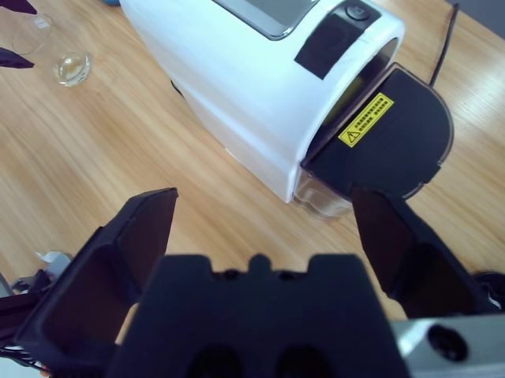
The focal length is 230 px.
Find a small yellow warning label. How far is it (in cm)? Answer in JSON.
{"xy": [379, 105], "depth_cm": 16.7}
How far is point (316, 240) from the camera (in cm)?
32.0
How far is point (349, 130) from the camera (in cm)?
16.7
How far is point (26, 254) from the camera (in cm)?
35.3
